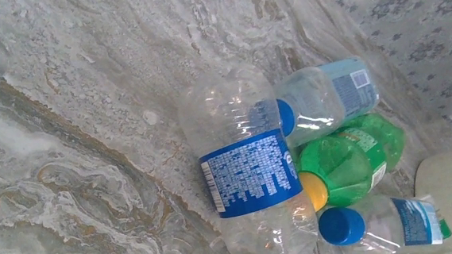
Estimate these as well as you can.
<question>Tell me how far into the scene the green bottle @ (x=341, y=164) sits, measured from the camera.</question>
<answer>23.7 centimetres.</answer>
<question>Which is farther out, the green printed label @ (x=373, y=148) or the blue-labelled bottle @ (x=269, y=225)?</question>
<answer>The green printed label.</answer>
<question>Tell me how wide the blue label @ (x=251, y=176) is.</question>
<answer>5.4 centimetres.</answer>
